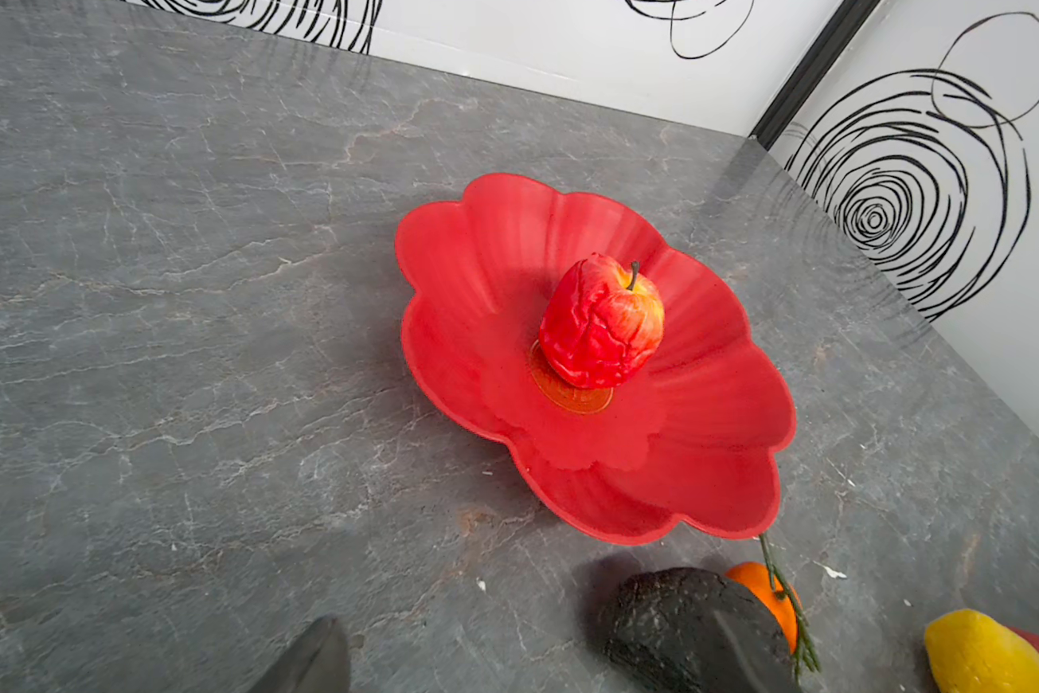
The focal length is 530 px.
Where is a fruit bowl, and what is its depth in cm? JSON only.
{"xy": [662, 456], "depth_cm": 32.5}
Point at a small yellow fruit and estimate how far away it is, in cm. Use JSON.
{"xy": [1001, 689], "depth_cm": 27.1}
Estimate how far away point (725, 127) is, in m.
0.823
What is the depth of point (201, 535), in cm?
21.3
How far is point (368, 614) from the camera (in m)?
0.217
